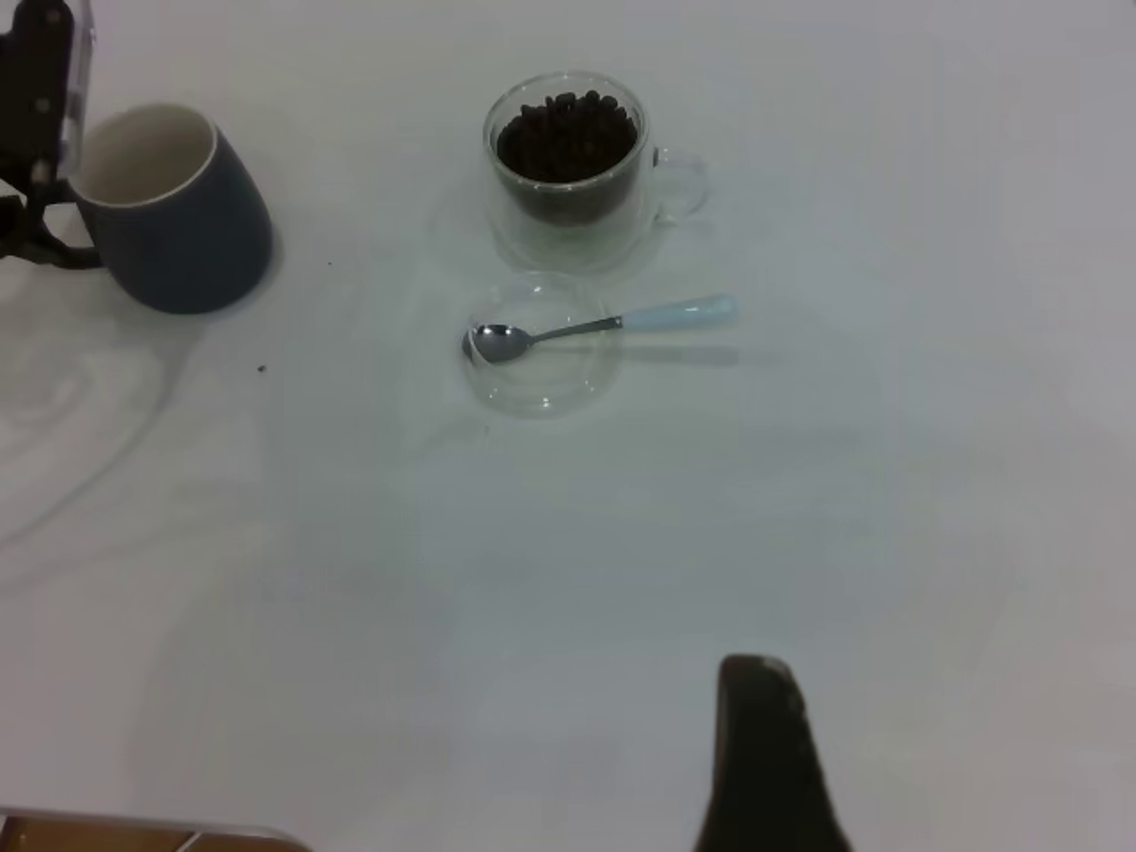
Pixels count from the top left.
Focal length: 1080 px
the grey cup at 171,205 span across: 8.8 centimeters
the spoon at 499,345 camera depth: 58.0 centimeters
